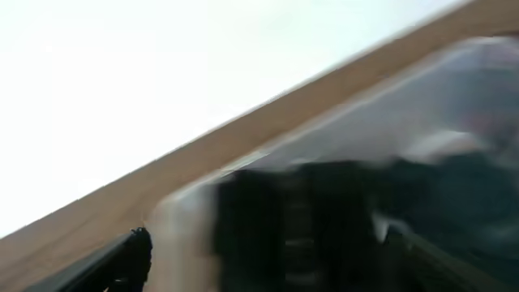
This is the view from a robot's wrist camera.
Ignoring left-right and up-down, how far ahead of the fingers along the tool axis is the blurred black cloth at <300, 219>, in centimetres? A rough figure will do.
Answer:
13 centimetres from the fingertips.
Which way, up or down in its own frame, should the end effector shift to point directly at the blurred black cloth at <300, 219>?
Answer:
Move down.
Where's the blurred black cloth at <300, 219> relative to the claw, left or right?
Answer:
Right, no doubt.
